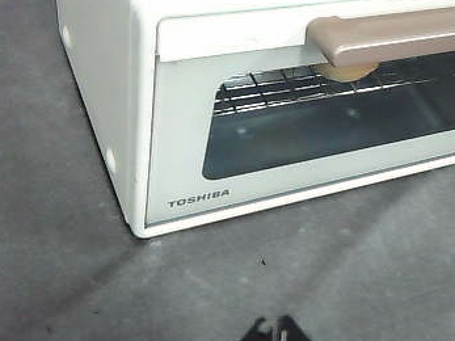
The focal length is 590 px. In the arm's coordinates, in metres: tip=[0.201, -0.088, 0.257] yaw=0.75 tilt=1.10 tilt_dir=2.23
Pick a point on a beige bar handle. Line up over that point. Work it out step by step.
Beige bar handle: at (404, 34)
Going straight down, the gripper lands: below the image
Offset right in the image ≈ 0.071 m
Offset up in the image ≈ 0.186 m
Image right, in the arm's axes = (cos(yaw), sin(yaw)) = (cos(0.75), sin(0.75)) = (0.732, 0.682)
Image up, in the arm's axes = (-sin(yaw), cos(yaw)) = (-0.682, 0.732)
Move = offset right × image right + offset up × image up = 0.071 × (0.732, 0.682) + 0.186 × (-0.682, 0.732) = (-0.075, 0.185) m
Target = tip + move = (0.201, -0.088) + (-0.075, 0.185) = (0.126, 0.097) m
Length of the move = √((-0.075)² + 0.185²) = 0.200 m
Lined up before the move (within 0.02 m)? 0.200 ≥ 0.02, so no
